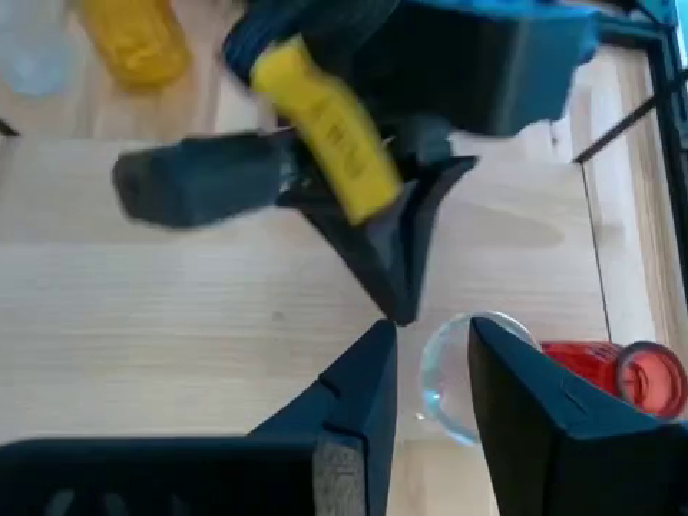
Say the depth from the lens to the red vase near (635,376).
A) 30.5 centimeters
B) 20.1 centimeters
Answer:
B
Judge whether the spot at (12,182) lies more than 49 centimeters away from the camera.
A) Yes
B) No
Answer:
B
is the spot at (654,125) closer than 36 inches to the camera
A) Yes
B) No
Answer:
A
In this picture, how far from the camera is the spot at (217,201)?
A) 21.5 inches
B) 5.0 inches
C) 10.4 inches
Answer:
B
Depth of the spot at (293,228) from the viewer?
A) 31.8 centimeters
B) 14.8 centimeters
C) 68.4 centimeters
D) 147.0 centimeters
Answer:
A
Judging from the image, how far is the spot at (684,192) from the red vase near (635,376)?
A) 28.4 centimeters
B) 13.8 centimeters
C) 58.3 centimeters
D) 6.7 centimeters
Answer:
A
